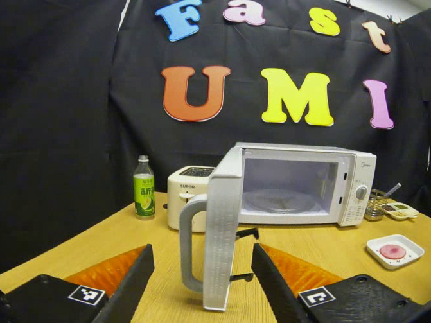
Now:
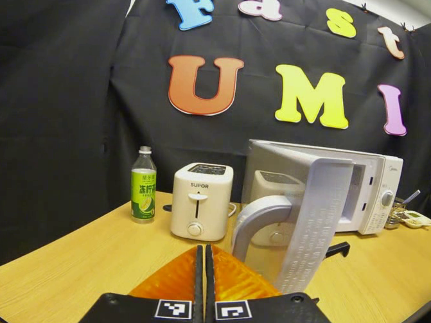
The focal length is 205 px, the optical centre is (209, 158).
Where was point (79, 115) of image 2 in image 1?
[84, 127]
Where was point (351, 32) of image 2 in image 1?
[335, 30]
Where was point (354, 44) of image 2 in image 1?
[338, 42]
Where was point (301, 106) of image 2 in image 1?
[286, 107]
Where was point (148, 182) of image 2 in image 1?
[147, 185]
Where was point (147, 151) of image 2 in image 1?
[145, 159]
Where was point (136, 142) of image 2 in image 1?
[137, 149]
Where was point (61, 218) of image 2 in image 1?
[74, 220]
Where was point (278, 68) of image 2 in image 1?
[263, 72]
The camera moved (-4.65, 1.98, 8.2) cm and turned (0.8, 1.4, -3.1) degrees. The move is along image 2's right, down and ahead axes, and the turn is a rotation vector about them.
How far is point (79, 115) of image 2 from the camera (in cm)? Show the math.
Match in image 1: (84, 127)
Lens distortion: too large to triangulate
Depth by eye ≈ 66.4 cm
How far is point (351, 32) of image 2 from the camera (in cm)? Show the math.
Match in image 1: (335, 30)
Lens distortion: too large to triangulate
Depth by eye ≈ 67.9 cm
